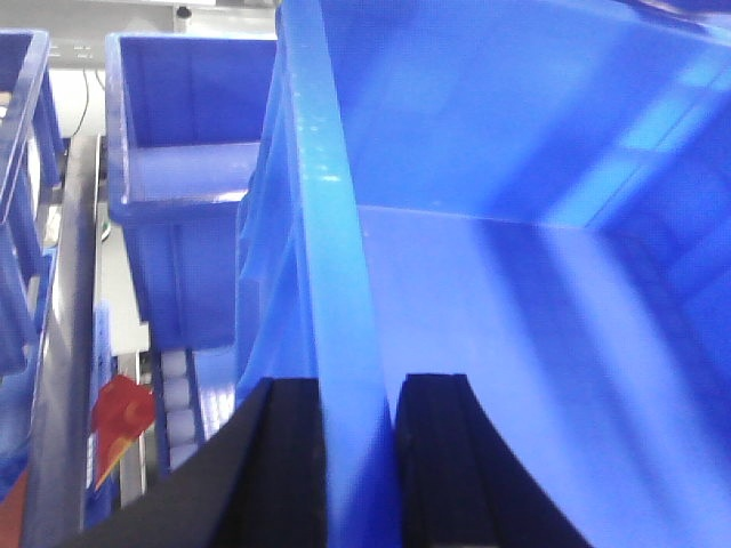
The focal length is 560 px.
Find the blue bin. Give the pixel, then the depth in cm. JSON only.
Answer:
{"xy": [480, 287], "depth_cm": 36.9}

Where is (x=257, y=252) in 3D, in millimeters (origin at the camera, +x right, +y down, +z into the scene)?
(-46, 2, 274)

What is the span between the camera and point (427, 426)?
0.093 metres

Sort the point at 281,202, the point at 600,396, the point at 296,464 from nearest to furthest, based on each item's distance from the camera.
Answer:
the point at 296,464, the point at 281,202, the point at 600,396

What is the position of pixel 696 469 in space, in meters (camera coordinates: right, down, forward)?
(0.201, 0.130, 0.331)

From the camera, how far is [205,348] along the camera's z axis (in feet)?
2.004

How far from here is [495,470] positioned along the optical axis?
82 millimetres

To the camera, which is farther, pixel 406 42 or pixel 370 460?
pixel 406 42

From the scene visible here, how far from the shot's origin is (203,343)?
0.604 meters

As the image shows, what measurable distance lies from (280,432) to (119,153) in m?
0.443

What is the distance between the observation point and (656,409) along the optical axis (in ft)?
1.153

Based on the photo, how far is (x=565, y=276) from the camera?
39.7 cm

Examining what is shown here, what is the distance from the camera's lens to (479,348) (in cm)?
34.0

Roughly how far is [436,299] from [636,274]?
172 mm

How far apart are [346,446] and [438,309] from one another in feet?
0.801

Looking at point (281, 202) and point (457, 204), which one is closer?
point (281, 202)

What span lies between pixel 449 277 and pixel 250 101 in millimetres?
574

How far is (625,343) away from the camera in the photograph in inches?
14.88
